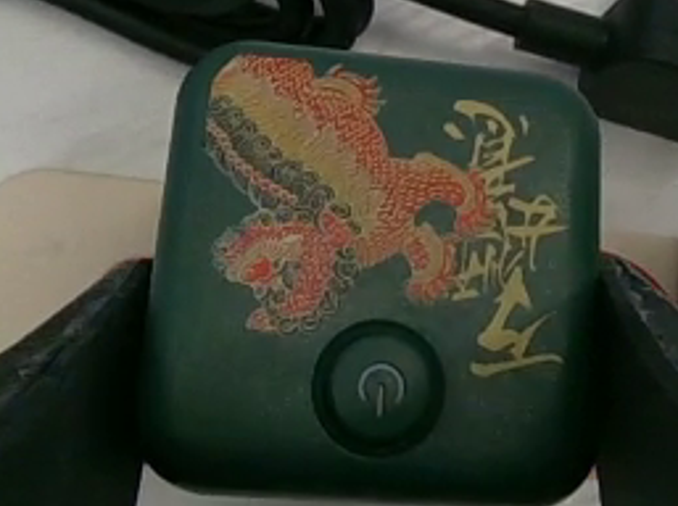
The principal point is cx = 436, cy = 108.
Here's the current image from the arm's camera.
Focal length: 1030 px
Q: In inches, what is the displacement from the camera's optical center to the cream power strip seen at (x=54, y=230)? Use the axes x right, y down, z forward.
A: (-2.8, 0.9, 7.6)
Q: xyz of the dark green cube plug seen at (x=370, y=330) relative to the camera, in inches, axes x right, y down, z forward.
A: (-0.3, 1.0, 4.7)
